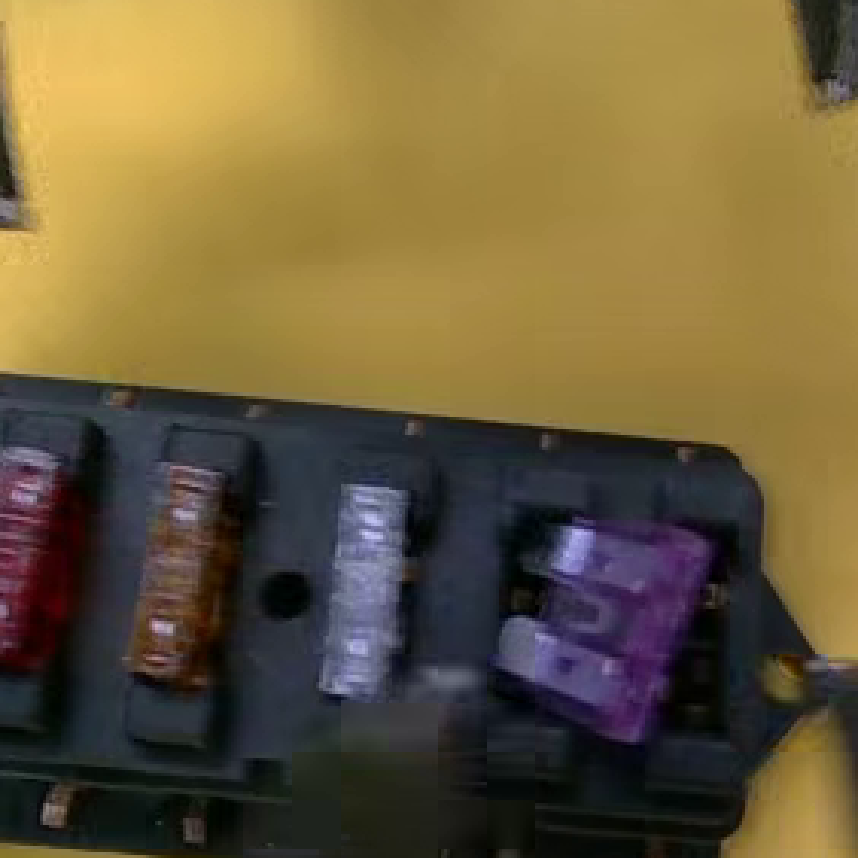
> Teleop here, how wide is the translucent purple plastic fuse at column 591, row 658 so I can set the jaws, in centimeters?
Roughly 1.3 cm
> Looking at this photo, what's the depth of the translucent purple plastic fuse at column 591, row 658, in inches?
Roughly 4.2 in
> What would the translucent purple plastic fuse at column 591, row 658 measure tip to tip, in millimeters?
Roughly 19 mm
